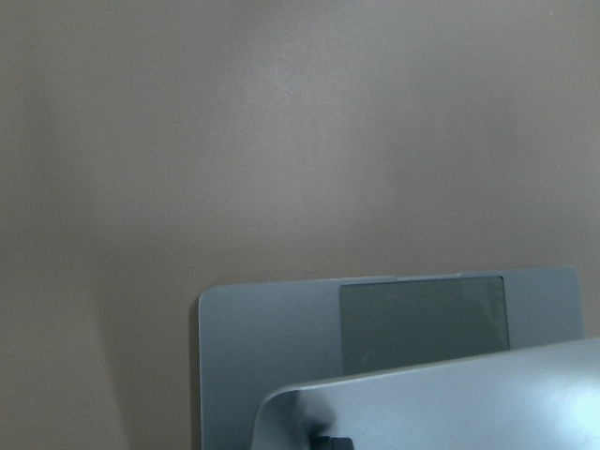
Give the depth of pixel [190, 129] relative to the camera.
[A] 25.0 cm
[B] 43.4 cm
A
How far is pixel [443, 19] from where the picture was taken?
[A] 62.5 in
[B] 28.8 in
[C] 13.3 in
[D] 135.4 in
C
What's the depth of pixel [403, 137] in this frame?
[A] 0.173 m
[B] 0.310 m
B
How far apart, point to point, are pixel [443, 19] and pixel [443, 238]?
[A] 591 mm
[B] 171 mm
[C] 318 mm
B
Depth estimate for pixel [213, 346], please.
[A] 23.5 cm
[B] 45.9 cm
A
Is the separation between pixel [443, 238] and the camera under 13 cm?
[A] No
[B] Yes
A
